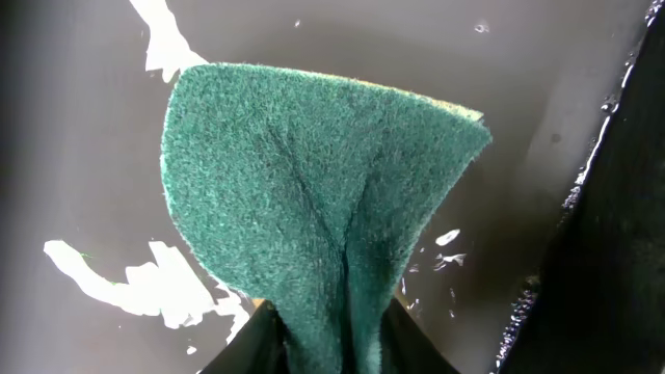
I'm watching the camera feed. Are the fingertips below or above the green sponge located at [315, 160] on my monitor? Below
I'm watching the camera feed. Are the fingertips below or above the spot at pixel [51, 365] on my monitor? Above
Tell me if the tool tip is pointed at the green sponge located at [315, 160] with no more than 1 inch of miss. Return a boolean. False
